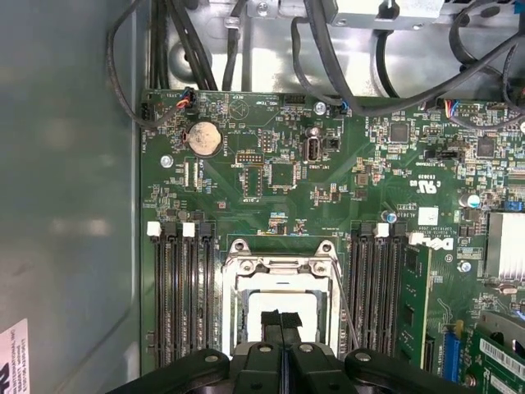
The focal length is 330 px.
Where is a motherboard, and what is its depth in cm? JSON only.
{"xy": [277, 196], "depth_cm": 20.9}
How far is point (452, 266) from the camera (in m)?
0.216
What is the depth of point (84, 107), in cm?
14.1
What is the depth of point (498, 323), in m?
0.182
